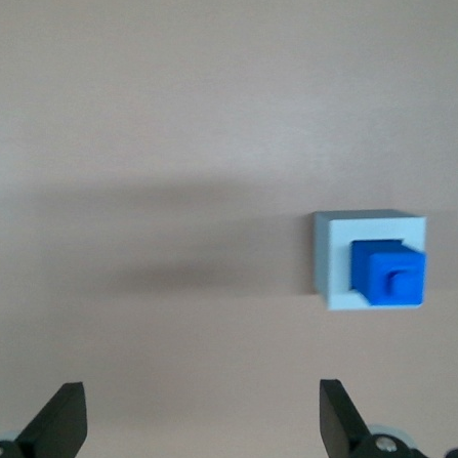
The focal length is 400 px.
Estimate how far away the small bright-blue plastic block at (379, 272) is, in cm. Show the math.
True span ≈ 6.5 cm
Opposite edges: (351, 272), (424, 272)
Span in the image = 424 − 351 = 73 px
Depth = focal length × true span ÷ span in the image = 400 × 6.5 ÷ 73 = 35.6 cm
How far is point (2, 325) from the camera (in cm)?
48.4
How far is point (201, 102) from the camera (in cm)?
43.4
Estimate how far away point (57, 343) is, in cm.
48.7
